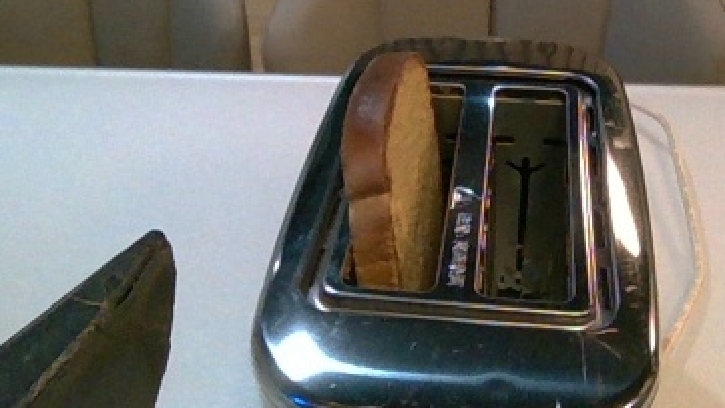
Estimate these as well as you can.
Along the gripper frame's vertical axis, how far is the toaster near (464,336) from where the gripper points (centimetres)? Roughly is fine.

15 centimeters down

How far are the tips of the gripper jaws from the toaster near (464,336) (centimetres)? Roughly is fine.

20 centimeters

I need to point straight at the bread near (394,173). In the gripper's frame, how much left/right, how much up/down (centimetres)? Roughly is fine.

3 centimeters left and 13 centimeters down

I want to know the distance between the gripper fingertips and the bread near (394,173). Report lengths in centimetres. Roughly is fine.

23 centimeters

